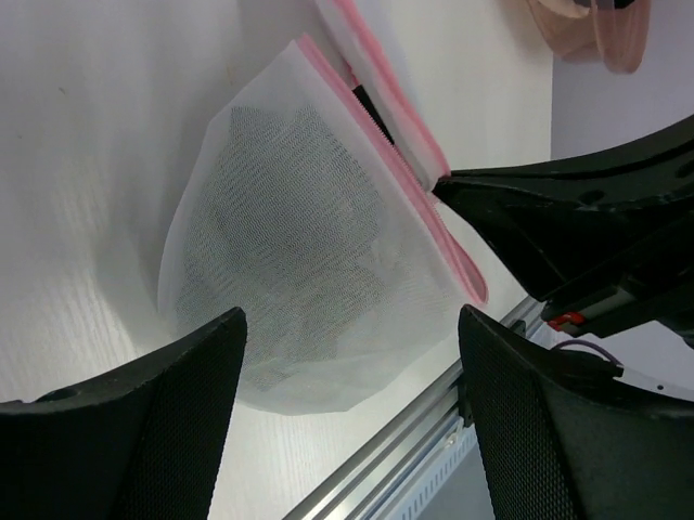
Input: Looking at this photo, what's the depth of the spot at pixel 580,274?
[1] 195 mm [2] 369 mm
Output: 1
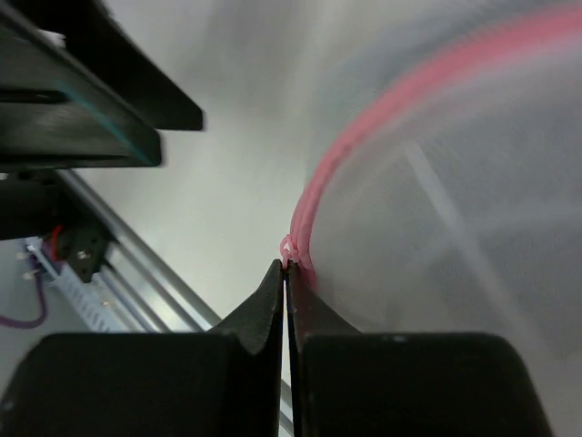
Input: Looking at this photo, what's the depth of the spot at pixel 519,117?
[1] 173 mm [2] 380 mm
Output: 1
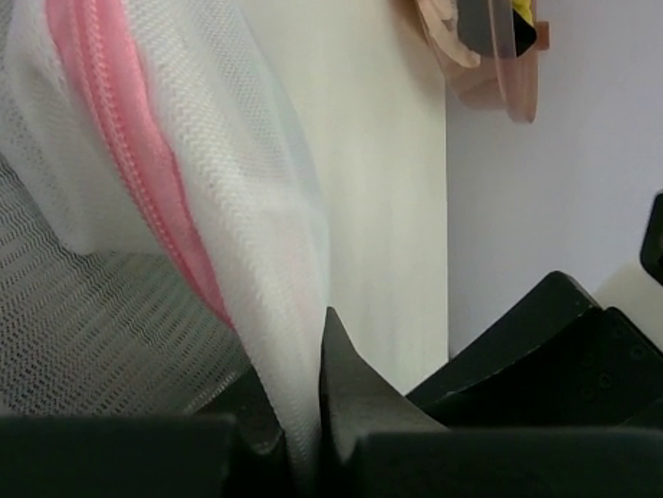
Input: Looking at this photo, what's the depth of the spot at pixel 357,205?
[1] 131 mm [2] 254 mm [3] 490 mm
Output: 3
